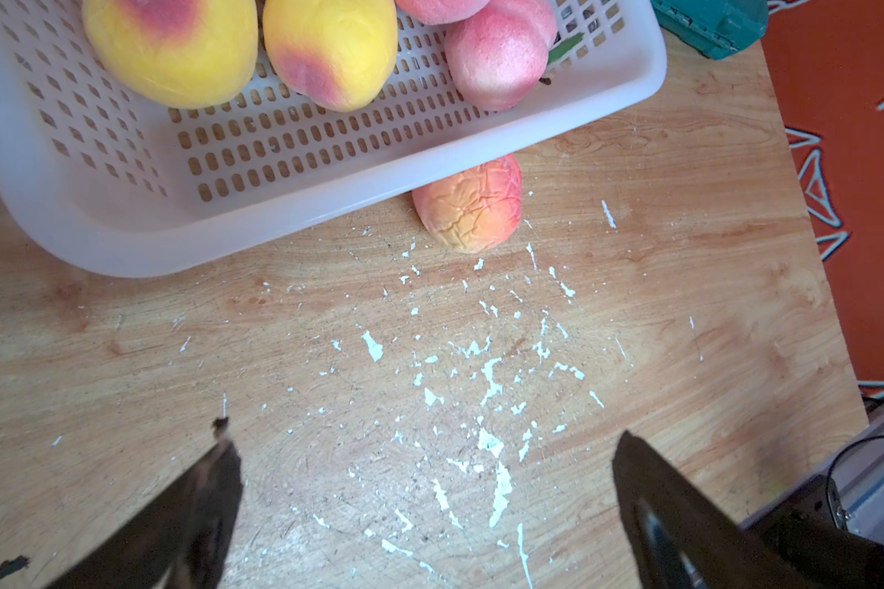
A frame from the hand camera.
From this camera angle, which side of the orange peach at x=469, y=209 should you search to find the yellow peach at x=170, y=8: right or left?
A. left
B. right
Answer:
A
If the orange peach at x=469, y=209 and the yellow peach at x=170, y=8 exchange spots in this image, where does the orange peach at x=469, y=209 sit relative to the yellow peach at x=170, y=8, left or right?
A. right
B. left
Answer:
B
